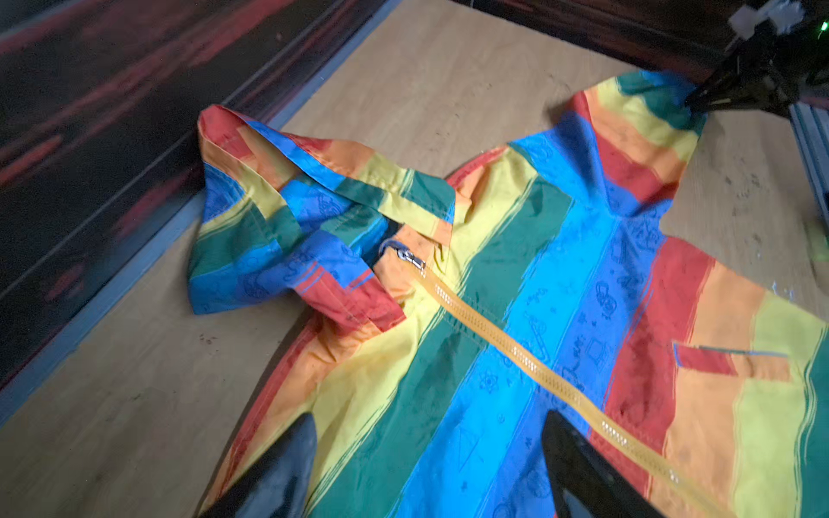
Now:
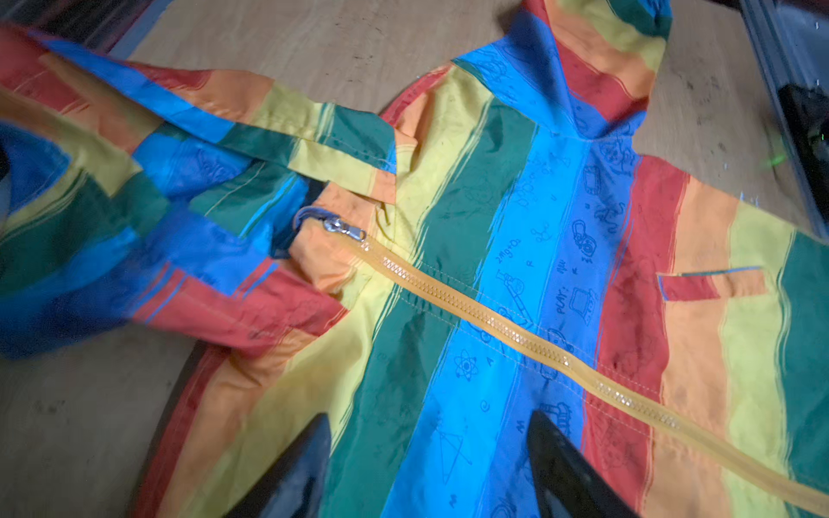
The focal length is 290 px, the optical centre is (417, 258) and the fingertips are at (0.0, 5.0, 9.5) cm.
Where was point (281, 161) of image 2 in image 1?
[373, 205]
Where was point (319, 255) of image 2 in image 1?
[392, 273]
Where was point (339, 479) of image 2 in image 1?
[378, 443]
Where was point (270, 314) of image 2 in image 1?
[361, 306]
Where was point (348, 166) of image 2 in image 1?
[419, 214]
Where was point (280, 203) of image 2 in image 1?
[369, 234]
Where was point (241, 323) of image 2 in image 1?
[345, 307]
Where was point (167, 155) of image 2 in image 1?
[301, 194]
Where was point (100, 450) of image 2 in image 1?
[231, 375]
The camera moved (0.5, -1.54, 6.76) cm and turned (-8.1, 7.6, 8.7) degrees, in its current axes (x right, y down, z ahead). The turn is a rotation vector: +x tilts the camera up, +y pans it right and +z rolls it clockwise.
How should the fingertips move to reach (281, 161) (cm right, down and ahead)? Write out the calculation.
In image 1: (373, 205)
Lens distortion: small
Without the rotation = (373, 205) rotated by (8.1, -7.6, -8.7) degrees = (319, 170)
Disparity in x = 319 - 281 = 38 px
Pixels from centre = 319 - 417 = -98 px
Depth = (focal length * move right - pixels from centre * move ahead) / disparity = (290 * 0.5 - (-98) * 6.76) / 38 = (145 - (-662.48)) / 38 = 807.48 / 38 = 21.2 cm
Right of the camera ≈ -10.0 cm
Down from the camera ≈ -6.6 cm
Offset = (right, down, depth) - fingertips = (-10.0, -6.6, 21.2) - (0.0, 5.0, 9.5) = (-10.0, -11.6, 11.7) cm
Between the fingers? no
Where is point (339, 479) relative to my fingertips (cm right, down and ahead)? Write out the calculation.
In image 1: (378, 443)
Lens distortion: small
Without the rotation = (378, 443) rotated by (8.1, -7.6, -8.7) degrees = (367, 399)
Disparity in y = 399 - 479 = -80 px
Pixels from centre = 399 - 258 = 141 px
Depth = (focal length * move down - pixels from centre * move ahead) / disparity = (290 * (-1.54) - 141 * 6.76) / (-80) = (-446.6 - 953.16) / (-80) = -1399.76 / (-80) = 17.5 cm
Right of the camera ≈ -4.7 cm
Down from the camera ≈ 12.5 cm
Offset = (right, down, depth) - fingertips = (-4.7, 12.5, 17.5) - (0.0, 5.0, 9.5) = (-4.7, 7.5, 8.0) cm
Between the fingers? no
